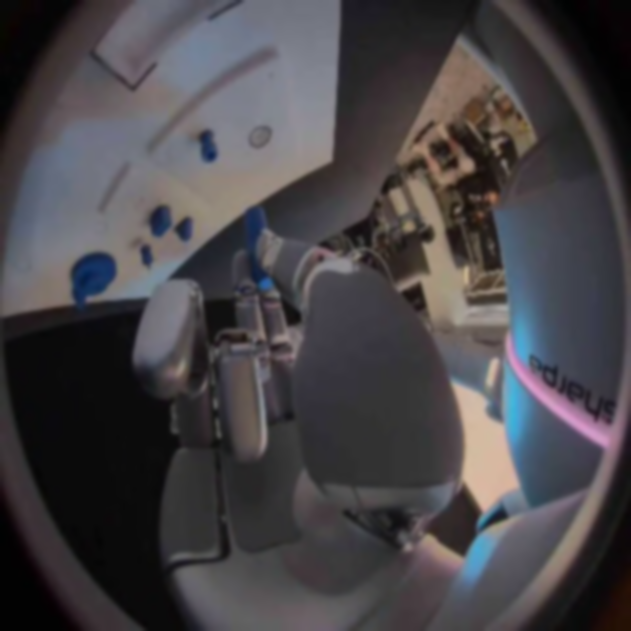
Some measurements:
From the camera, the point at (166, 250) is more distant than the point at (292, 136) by 4.4 cm.
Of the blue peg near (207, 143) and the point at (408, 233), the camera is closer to the blue peg near (207, 143).
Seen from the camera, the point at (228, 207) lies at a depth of 20.4 cm.
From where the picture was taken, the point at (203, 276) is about 35.0 cm away.
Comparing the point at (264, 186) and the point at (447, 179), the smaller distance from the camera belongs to the point at (264, 186).
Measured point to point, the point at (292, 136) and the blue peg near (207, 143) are 9.2 cm apart.
